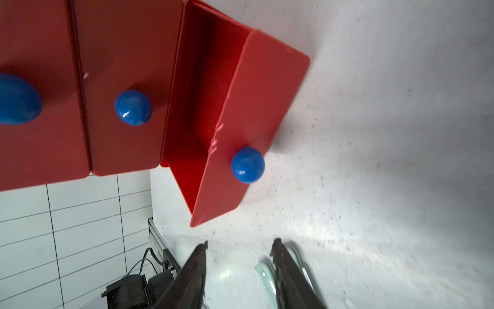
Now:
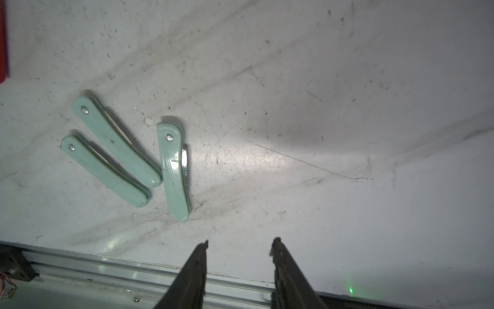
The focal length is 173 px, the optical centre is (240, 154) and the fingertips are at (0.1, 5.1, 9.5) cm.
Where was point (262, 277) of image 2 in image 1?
out of view
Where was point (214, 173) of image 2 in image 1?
out of view
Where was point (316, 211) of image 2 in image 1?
out of view
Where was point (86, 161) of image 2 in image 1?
[269, 291]
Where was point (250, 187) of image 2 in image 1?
out of view
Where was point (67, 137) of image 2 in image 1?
[262, 263]
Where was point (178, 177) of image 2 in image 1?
out of view
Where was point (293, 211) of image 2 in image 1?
out of view
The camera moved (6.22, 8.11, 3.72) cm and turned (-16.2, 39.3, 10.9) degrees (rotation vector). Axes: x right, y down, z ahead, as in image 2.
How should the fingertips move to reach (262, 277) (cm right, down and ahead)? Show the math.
In image 1: out of view, so can't triangulate
Estimated depth ≈ 20.7 cm
Right of the camera ≈ 2.6 cm
Down from the camera ≈ 13.8 cm
From the fingertips = (right, down, depth) - fingertips = (2.6, 13.8, 20.7) - (0.1, 5.1, 9.5) = (2.5, 8.7, 11.2) cm
Between the fingers? no
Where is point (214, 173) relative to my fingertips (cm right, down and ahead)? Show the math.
In image 1: out of view, so can't triangulate
Estimated depth ≈ 16.1 cm
Right of the camera ≈ -2.4 cm
Down from the camera ≈ 1.6 cm
From the fingertips = (right, down, depth) - fingertips = (-2.4, 1.6, 16.1) - (0.1, 5.1, 9.5) = (-2.5, -3.5, 6.6) cm
Between the fingers? no
